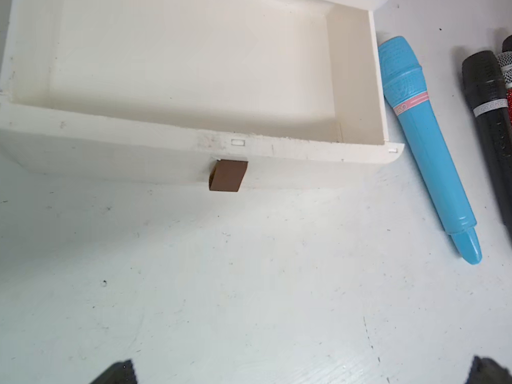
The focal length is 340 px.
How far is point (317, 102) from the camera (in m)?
0.334
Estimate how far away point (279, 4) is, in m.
0.340
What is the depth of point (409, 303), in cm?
33.0
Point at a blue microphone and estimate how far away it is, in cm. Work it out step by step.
Position in the image: (403, 80)
Edges: (388, 40), (467, 261)
Apparent size = √((467 - 388)² + (261 - 40)²) = 235 px
Real size ≈ 23.0 cm
Distance from the camera = focal length · real size / apparent size = 340 · 23.0 / 235 = 33.3 cm
